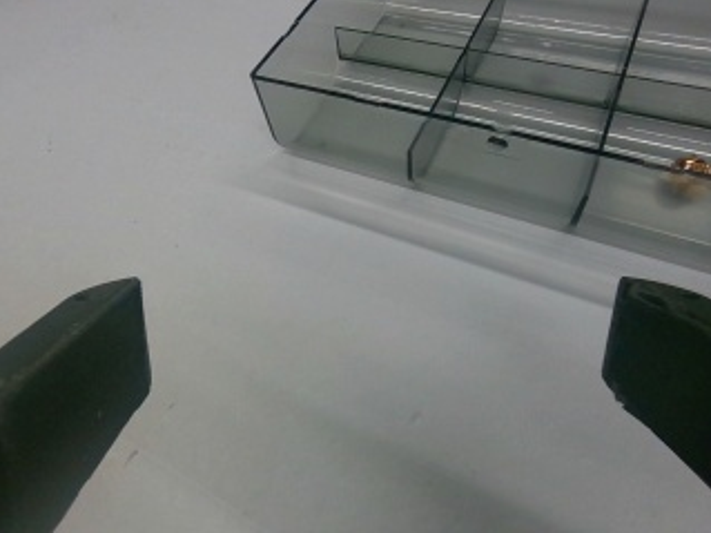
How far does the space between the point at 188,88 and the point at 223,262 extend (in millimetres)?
116

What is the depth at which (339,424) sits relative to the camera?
0.484ft

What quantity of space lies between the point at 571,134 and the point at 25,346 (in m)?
0.199

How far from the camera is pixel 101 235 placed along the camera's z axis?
199 millimetres

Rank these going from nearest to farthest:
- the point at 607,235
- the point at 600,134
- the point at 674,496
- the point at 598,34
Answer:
1. the point at 674,496
2. the point at 607,235
3. the point at 600,134
4. the point at 598,34

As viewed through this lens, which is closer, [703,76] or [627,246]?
[627,246]

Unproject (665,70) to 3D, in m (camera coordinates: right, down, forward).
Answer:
(0.134, -0.085, 0.215)

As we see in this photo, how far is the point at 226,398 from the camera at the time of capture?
6.12 inches

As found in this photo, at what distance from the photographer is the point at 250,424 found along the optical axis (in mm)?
150

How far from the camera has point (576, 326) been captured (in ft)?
0.517

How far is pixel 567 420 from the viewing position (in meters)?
0.142

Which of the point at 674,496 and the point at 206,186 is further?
the point at 206,186

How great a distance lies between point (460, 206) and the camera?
0.188 m

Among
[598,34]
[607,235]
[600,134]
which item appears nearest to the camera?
[607,235]

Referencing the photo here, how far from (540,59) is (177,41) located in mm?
196

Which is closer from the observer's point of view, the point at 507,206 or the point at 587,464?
the point at 587,464

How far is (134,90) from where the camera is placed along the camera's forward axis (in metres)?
0.251

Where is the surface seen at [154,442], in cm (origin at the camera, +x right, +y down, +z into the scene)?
(-6.3, 5.6, 14.9)

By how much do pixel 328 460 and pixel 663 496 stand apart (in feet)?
0.292

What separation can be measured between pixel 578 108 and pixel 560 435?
133 millimetres

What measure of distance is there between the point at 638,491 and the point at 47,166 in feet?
0.873

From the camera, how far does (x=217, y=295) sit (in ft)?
0.579

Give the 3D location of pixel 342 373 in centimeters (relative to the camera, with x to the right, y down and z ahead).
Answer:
(-0.5, 3.4, 15.6)
